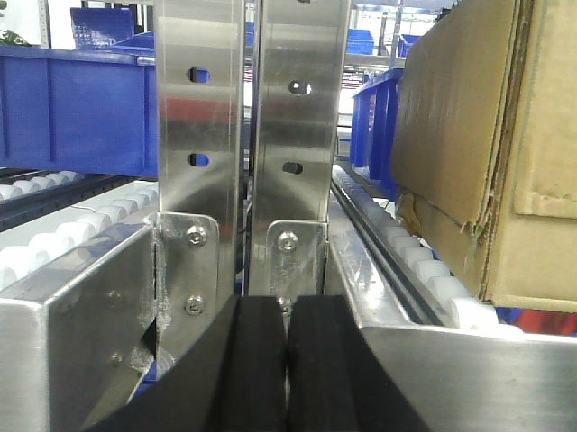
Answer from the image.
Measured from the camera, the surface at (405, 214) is 509 millimeters away.
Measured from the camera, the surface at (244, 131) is 266 millimeters away.
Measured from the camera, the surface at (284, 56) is 255 millimeters away.
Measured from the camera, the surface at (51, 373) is 169 millimeters away.
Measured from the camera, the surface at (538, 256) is 275 millimeters away.
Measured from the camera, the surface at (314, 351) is 81 millimeters away.
